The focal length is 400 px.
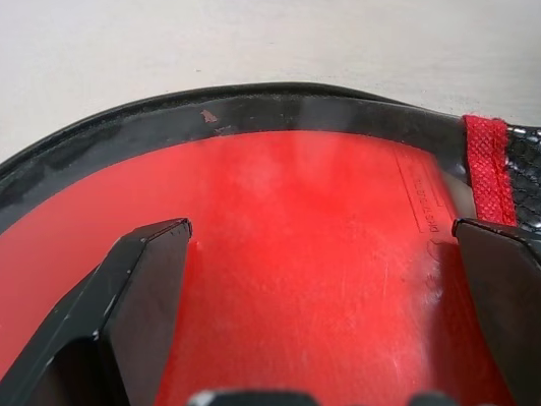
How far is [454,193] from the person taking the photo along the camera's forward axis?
112 mm

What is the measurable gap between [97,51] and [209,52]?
0.068 metres

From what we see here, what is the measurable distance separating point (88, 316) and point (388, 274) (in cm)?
7.0

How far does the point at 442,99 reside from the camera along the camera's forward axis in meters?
0.178

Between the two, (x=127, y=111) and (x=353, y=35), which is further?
(x=353, y=35)

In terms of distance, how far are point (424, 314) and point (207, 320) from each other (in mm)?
52

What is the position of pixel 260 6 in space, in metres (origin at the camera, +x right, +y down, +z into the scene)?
(-0.006, -0.128, 0.259)

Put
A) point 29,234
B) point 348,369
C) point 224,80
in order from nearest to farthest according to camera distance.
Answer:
point 348,369, point 29,234, point 224,80

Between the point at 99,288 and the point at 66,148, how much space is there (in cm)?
8.6

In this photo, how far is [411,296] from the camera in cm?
9.7

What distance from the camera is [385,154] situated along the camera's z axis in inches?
4.91

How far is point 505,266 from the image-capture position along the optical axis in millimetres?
78

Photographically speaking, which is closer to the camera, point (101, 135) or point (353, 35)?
point (101, 135)

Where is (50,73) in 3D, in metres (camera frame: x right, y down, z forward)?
(-0.118, -0.070, 0.220)

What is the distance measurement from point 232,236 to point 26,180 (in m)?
0.072

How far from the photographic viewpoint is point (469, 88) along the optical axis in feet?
0.601

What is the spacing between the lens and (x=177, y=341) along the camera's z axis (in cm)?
9.6

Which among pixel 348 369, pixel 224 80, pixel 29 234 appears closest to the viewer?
pixel 348 369

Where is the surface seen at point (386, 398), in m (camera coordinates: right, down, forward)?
(0.025, 0.042, 0.085)

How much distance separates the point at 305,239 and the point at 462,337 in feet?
0.148

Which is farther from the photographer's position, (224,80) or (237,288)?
(224,80)

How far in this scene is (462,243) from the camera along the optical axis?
9.8cm

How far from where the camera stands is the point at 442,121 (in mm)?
121
